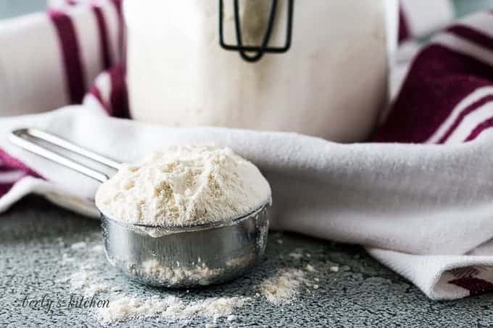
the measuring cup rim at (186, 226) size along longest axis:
0.077 m
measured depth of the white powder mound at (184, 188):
0.476 m
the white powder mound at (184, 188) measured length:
0.082 m
